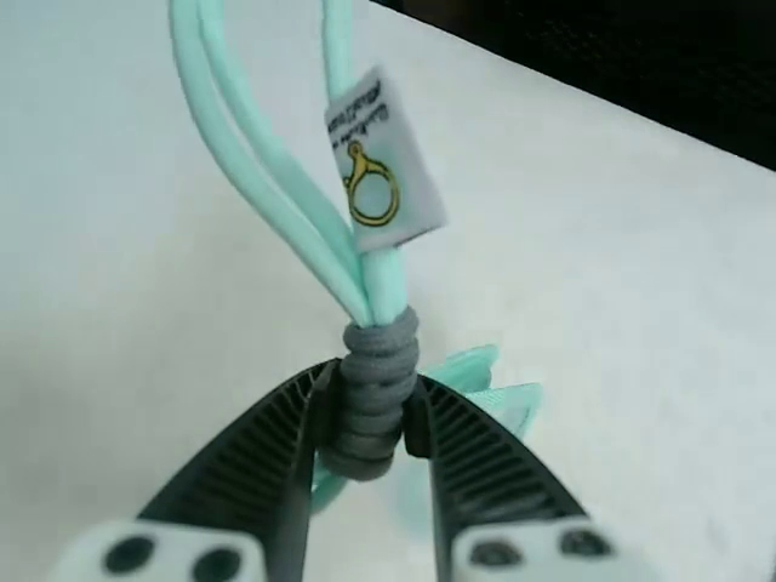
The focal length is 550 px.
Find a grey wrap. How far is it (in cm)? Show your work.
Pixel: (370, 388)
Edge pixels: (358, 480), (386, 327)
Apparent size = √((386 − 358)² + (480 − 327)²) = 156 px
Physical size ≈ 3.7 cm
Distance = focal length × physical size / apparent size = 550 × 3.7 / 156 = 13.0 cm
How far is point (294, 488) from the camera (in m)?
0.090
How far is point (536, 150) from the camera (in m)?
0.372
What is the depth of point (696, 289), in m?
0.342
